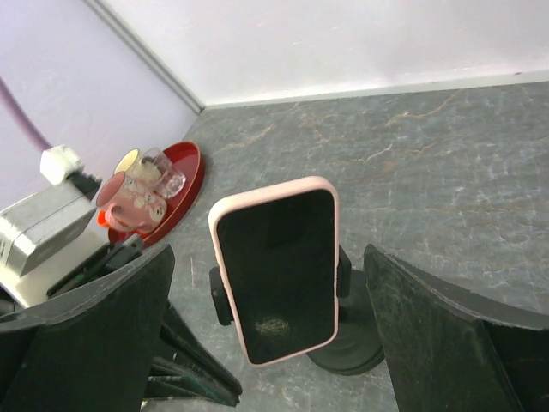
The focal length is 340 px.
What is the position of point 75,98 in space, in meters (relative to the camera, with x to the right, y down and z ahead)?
(-0.473, -0.259, 0.794)

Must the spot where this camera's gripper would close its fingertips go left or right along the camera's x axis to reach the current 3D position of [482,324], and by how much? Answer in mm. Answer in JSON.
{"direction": "right", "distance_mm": 44}

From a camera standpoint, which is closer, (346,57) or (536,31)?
(536,31)

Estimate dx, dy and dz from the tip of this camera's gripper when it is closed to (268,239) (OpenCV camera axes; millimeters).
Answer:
(0, -2, 44)

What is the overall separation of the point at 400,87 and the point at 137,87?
2.227ft

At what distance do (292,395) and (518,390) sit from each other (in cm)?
34.1

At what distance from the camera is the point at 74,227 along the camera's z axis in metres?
0.181

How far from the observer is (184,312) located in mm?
528

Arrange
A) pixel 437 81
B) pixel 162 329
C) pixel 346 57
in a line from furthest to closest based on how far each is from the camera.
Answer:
pixel 346 57
pixel 437 81
pixel 162 329

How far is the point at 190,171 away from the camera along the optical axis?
77.0 centimetres

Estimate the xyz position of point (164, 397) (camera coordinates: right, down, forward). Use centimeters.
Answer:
(-7.5, 13.1, 22.8)

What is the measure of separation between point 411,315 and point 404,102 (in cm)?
47.0

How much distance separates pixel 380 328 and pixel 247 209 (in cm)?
8.7

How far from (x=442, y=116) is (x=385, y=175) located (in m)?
0.110

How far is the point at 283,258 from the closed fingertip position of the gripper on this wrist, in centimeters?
5.7

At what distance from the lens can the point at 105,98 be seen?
838mm

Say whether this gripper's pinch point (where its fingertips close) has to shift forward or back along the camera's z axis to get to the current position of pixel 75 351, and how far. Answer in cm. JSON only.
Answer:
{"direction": "back", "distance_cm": 7.3}

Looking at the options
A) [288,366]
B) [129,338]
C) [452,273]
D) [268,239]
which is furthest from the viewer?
[288,366]

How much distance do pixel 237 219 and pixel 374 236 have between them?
0.882 ft

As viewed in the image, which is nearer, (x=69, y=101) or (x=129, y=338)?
(x=129, y=338)

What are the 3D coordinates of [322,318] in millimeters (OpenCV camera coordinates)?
(36, 81, 245)

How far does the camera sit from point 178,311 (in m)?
0.535

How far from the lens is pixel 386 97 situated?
20.90 inches

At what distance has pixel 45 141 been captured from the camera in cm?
76.0

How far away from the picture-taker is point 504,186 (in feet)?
1.142

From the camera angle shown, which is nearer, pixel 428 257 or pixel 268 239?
pixel 268 239

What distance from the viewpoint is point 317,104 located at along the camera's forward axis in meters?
0.629
